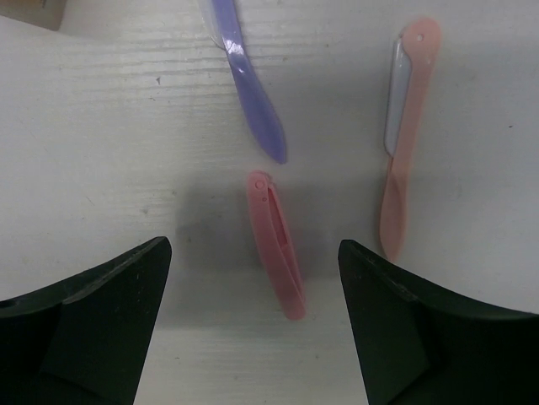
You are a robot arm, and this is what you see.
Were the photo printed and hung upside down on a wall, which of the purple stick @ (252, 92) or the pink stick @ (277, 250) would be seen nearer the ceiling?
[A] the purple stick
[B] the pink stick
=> [B]
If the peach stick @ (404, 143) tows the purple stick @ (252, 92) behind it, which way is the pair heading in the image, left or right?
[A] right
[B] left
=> [A]
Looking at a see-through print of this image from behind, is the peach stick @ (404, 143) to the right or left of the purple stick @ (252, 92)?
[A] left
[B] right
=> [A]
